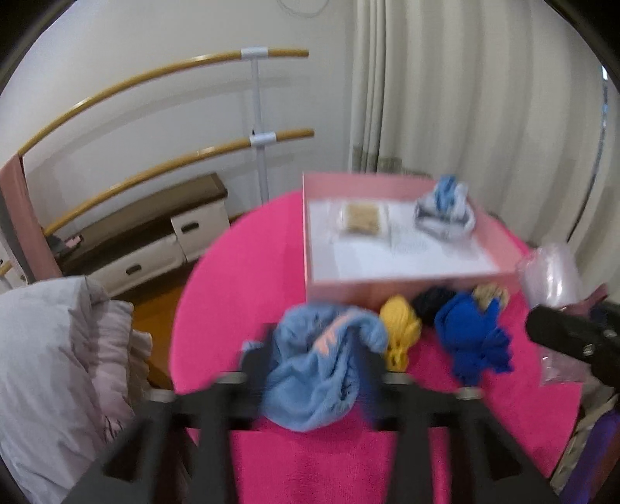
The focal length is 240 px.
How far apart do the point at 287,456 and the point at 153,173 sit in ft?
3.763

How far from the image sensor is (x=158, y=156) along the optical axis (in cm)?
106.1

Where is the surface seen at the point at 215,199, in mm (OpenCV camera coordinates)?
(-468, -357, 1093)

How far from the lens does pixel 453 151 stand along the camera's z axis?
3.055 ft

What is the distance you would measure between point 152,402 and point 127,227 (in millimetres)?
1235

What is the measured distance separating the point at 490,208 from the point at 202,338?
1.202 m

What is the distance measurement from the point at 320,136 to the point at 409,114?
674mm

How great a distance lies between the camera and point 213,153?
3.155ft

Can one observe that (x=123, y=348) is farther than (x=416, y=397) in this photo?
Yes

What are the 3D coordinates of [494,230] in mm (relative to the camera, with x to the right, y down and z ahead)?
(262, -60, 278)

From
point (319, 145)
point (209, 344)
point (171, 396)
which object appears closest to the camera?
point (171, 396)

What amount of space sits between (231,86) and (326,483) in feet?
5.084

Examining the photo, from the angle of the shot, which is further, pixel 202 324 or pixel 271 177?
pixel 271 177

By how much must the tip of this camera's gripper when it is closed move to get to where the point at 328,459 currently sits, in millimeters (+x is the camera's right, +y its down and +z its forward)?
(13, 108, 18)

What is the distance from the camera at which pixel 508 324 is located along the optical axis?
0.223 m

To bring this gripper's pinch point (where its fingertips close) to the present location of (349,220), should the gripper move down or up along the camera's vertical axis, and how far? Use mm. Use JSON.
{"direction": "up", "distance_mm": 106}

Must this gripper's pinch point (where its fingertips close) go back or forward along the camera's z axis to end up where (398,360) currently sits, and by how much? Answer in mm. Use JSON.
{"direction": "forward", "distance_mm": 39}

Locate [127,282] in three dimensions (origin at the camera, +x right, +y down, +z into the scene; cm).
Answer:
(-99.3, 5.4, 105.7)

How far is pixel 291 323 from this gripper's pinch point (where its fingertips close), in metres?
0.060

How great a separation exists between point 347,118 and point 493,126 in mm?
1101

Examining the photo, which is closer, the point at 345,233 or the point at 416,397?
the point at 416,397

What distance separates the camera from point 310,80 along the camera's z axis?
1211 millimetres

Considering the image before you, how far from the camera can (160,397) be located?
65 millimetres

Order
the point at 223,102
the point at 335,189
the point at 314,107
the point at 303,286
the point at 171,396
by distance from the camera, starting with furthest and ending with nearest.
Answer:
the point at 314,107
the point at 223,102
the point at 335,189
the point at 303,286
the point at 171,396

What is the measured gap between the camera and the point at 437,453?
14.0 cm

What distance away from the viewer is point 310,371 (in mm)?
148

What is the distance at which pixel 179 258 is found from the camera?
118.0 cm
